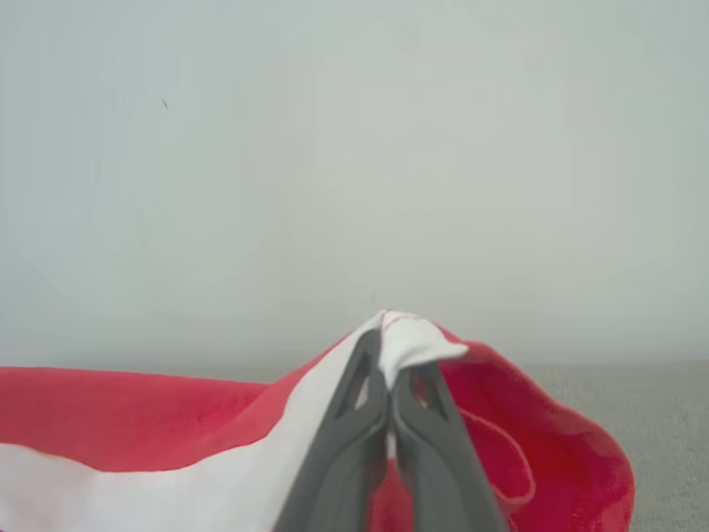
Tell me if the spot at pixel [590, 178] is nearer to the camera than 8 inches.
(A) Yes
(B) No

B

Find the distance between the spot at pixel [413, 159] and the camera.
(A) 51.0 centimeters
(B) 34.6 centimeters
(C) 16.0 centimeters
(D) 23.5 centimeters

A

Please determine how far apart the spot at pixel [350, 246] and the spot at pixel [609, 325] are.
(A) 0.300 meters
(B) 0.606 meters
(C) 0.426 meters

A

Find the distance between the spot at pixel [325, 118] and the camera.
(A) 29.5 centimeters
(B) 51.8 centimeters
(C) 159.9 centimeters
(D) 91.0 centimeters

B

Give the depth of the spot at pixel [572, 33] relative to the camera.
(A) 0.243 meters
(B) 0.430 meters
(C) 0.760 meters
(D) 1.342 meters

B

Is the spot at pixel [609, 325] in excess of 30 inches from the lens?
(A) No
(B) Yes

A

